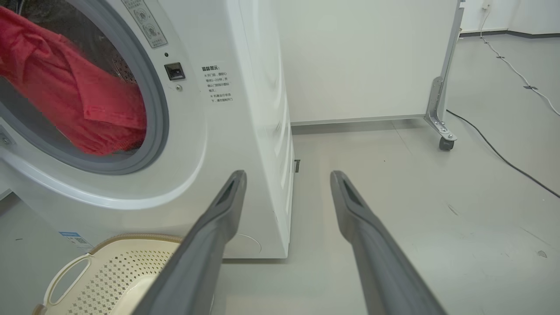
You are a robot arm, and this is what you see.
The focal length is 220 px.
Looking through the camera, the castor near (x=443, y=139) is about 75.8 cm away.
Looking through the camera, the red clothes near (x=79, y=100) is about 27.9 cm away.
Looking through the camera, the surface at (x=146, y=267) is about 50.5 cm away.
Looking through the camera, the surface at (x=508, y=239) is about 48.3 cm away.
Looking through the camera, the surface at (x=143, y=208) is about 41.6 cm away.
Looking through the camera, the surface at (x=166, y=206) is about 40.6 cm away.
